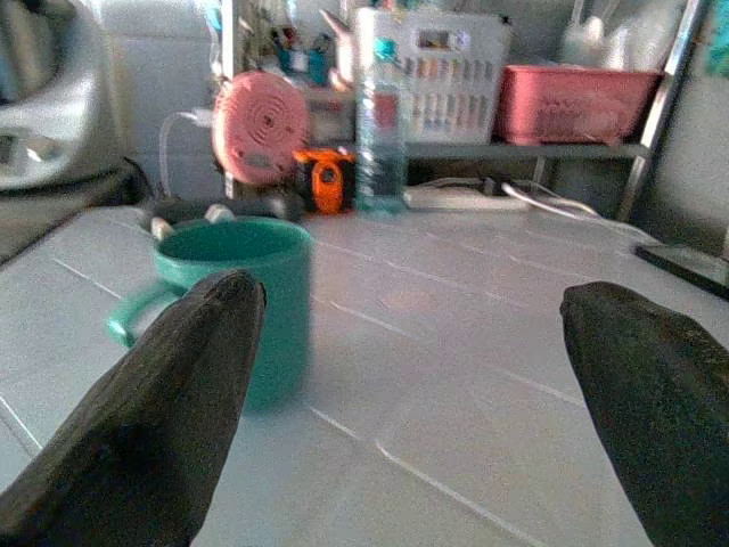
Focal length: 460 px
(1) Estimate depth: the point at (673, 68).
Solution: 758 millimeters
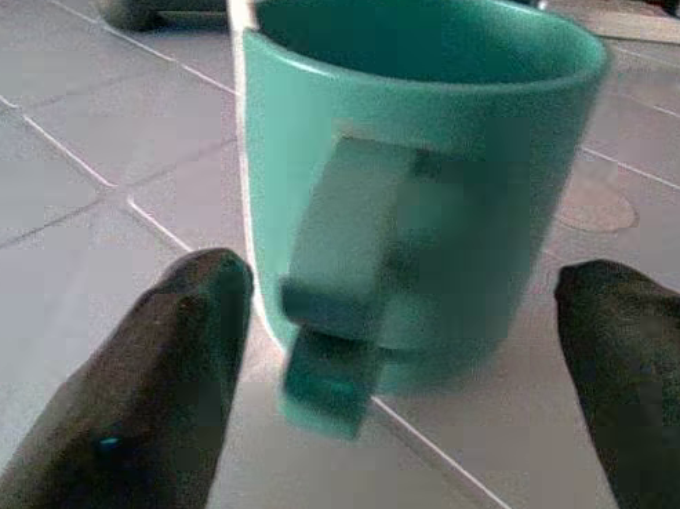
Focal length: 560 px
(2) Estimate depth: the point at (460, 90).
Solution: 89 millimeters
